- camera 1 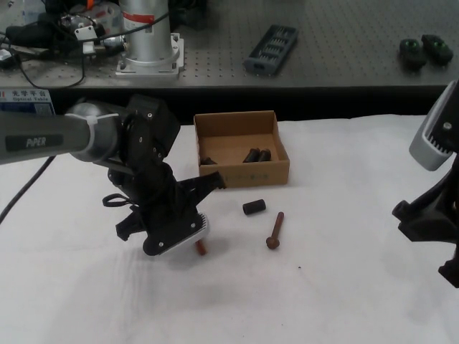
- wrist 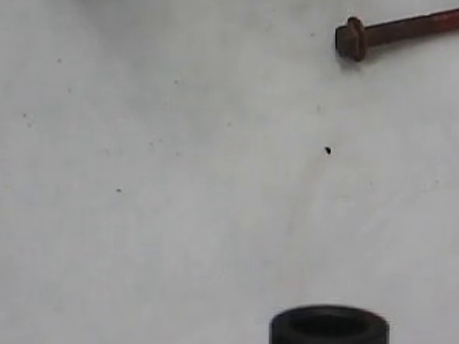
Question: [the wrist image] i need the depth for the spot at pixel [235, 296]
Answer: 33.4 cm

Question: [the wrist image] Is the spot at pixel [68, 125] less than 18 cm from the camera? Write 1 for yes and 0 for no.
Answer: 0

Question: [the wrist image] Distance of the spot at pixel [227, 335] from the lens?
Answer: 32.9 cm

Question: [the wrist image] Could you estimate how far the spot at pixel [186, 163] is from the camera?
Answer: 34.8 cm

